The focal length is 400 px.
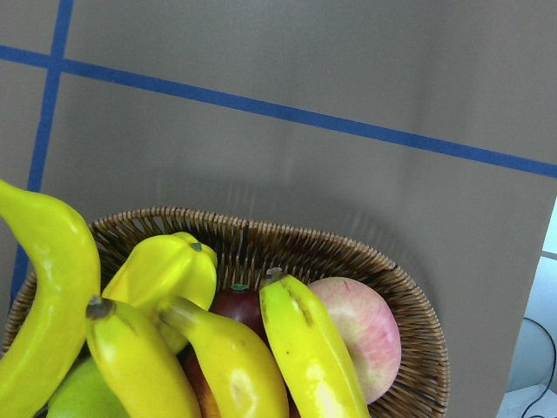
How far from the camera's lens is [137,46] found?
0.299 meters

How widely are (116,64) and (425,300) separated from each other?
0.926 feet

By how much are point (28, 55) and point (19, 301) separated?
0.588 feet

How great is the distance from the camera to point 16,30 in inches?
11.61

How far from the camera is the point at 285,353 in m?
0.211

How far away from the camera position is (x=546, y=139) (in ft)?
1.035

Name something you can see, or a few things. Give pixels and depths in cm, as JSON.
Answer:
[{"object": "ridged yellow fruit", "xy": [166, 266], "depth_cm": 24.7}, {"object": "dark red fruit", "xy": [236, 305], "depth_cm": 26.6}, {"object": "bananas", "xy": [305, 349], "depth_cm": 20.8}, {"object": "green fruit", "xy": [83, 396], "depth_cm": 24.5}, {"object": "pink apple", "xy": [370, 334], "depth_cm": 24.2}]

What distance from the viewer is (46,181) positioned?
307 millimetres

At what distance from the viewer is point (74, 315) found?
247mm

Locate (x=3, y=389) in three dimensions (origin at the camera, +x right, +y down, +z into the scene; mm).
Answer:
(-164, 108, 237)

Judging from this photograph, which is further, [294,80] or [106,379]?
[294,80]

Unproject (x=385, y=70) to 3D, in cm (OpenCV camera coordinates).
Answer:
(8.2, -10.4, 30.7)

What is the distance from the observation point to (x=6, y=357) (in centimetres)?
24.4

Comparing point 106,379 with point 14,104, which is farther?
point 14,104

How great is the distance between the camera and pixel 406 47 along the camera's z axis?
305mm

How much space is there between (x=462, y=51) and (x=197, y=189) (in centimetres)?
23.0

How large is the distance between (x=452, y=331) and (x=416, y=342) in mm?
50
